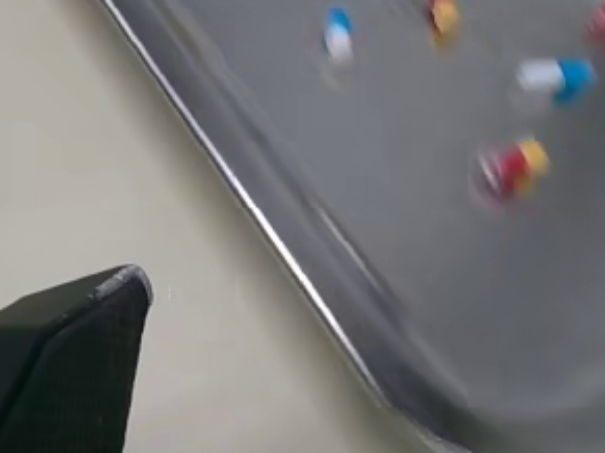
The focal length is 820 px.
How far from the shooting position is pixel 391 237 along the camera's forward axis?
204mm

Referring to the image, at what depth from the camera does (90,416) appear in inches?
3.22

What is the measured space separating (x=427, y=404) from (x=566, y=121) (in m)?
0.118

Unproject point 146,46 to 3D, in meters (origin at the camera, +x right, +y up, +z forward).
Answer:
(-0.038, 0.043, 0.202)

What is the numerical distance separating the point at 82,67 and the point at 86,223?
5.4cm

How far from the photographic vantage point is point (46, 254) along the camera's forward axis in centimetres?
19.6

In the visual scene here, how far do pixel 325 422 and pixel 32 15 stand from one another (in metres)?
0.149

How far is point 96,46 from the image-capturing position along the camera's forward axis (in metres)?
0.238

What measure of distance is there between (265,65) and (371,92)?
0.103 feet

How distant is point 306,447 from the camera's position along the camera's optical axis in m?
0.171

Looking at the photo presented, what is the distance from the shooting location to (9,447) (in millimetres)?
65

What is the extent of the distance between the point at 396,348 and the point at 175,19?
0.433ft

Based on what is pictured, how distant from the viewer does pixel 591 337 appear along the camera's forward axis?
0.190m

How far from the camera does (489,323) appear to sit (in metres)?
0.190

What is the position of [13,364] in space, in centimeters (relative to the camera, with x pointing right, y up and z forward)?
(-2.5, -1.2, 7.1)

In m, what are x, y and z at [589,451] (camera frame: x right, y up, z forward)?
(0.054, -0.043, 0.148)

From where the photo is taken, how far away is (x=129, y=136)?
21.9 cm

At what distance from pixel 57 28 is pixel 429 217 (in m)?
0.121
